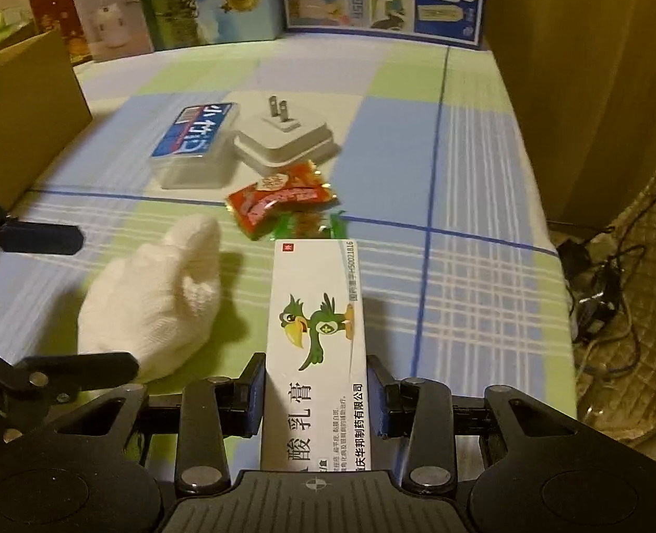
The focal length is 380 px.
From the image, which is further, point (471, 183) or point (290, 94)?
point (290, 94)

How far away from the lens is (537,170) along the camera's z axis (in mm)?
684

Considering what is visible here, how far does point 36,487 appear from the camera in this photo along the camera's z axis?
4.2 centimetres

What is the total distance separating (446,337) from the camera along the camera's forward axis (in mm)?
200

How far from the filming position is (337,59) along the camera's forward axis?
0.43m

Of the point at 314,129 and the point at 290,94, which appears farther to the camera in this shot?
the point at 290,94

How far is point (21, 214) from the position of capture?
0.29 metres

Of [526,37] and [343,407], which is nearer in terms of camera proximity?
[343,407]

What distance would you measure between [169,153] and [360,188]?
14.5 centimetres

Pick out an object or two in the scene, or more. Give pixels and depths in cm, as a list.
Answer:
- green bird [317,327]: 14.0 cm

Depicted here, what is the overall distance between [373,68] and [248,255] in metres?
0.29

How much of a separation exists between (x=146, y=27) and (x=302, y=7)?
0.805 ft

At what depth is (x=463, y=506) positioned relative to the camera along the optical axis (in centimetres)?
5.1

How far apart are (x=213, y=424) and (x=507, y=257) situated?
21.4cm

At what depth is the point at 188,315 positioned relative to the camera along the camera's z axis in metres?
0.18

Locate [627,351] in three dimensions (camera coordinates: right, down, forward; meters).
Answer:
(0.513, 0.143, 0.511)

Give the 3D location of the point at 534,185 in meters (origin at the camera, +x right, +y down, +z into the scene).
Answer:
(0.164, -0.064, 0.274)

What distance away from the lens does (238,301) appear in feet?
0.73
